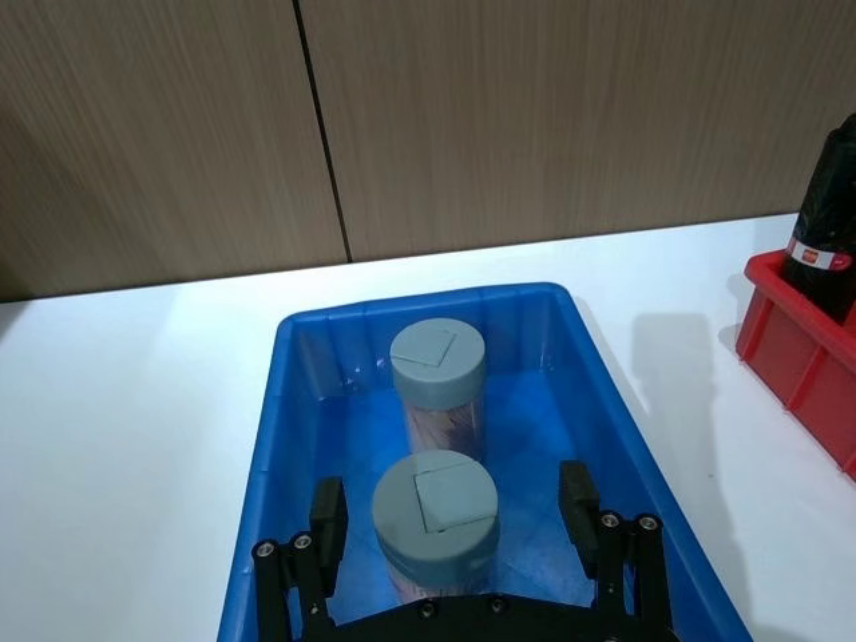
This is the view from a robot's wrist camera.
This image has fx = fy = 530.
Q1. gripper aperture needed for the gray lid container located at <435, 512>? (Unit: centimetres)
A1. 4.5 centimetres

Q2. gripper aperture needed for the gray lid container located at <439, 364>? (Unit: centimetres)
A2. 4.5 centimetres

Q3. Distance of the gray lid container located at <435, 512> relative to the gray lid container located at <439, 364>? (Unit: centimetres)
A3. 8.1 centimetres

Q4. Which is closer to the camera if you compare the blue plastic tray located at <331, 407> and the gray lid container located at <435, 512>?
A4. the gray lid container

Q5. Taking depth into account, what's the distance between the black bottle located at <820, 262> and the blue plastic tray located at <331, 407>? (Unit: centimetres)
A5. 30.3 centimetres

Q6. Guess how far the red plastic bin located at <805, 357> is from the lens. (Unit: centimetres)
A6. 30.5 centimetres

